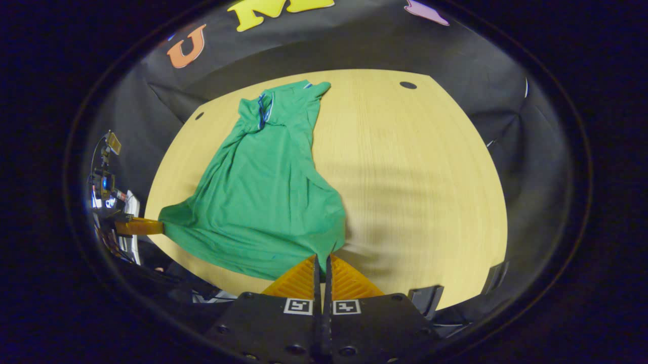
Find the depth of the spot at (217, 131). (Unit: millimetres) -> The spot at (217, 131) sits about 393 millimetres away.
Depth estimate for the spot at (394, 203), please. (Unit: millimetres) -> Its depth is about 224 millimetres.
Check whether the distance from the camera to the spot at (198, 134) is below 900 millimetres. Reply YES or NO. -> YES
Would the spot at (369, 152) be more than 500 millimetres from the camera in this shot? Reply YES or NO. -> NO
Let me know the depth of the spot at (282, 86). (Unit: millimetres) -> Maybe 437 millimetres.
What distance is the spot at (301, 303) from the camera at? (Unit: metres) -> It's roughly 0.062 metres from the lens.
